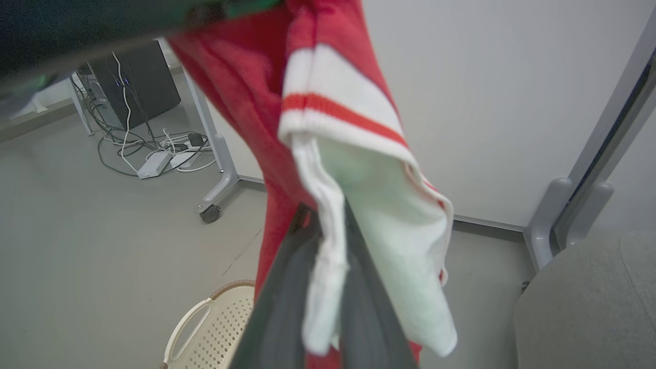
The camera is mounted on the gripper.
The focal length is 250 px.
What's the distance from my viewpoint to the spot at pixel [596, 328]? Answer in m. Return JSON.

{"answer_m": 0.245}

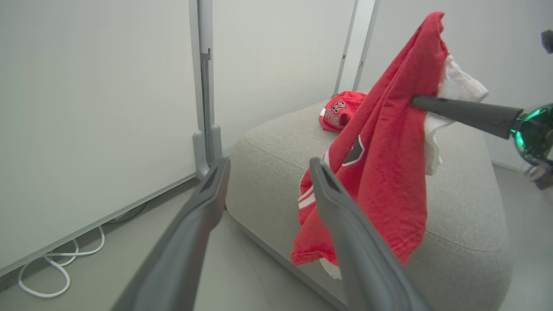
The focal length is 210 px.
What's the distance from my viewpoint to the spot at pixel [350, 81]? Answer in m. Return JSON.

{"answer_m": 1.465}

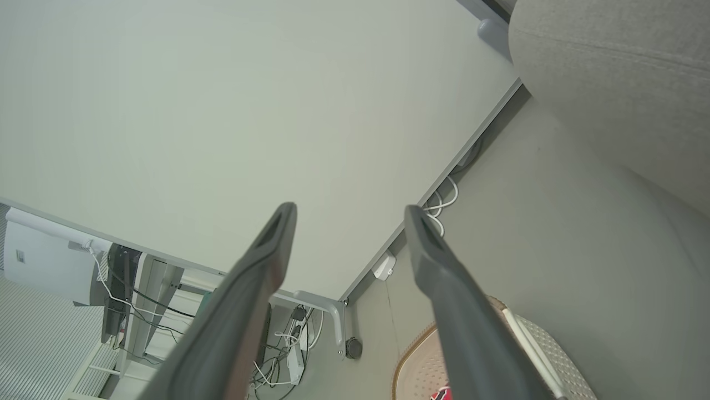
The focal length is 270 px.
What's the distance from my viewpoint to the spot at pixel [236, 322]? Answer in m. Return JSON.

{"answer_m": 0.063}

